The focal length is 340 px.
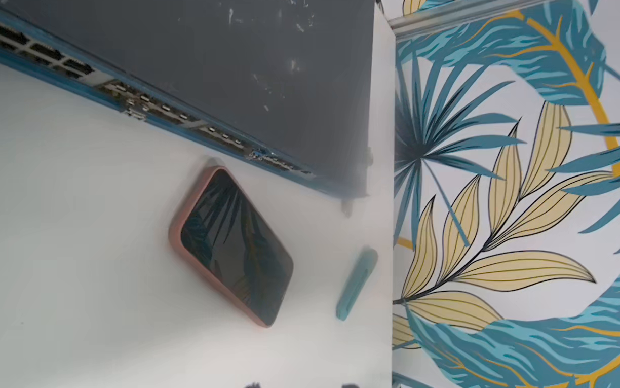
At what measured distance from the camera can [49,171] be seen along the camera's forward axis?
0.177 metres

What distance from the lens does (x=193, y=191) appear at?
0.850 feet

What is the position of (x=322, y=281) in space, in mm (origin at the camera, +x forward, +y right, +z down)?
(443, 16, 108)

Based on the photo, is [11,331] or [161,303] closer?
[11,331]

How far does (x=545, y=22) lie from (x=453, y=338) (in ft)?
1.911

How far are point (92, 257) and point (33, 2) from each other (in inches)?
4.83

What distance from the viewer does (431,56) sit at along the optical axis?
2.427 ft

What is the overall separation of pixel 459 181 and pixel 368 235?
0.245 m

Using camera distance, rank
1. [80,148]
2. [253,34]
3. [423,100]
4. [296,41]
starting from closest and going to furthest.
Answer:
[80,148] → [253,34] → [296,41] → [423,100]

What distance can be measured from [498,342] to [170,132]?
2.237 feet

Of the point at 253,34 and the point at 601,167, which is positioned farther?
the point at 601,167

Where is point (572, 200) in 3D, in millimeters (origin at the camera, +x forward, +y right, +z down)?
(604, 454, 11)

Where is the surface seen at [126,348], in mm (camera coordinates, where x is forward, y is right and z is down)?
(209, -117, 92)

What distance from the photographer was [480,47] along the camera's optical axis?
27.28 inches

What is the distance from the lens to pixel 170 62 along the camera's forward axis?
19.5cm

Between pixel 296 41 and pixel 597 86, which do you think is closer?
pixel 296 41

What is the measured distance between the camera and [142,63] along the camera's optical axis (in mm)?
179

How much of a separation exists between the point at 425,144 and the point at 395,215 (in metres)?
0.154

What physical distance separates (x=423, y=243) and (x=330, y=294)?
1.113ft

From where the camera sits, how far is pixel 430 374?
2.314 ft

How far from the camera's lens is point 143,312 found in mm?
220

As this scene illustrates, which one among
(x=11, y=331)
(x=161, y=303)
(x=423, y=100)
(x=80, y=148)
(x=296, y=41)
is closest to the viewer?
(x=11, y=331)

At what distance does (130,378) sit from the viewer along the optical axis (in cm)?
21.1
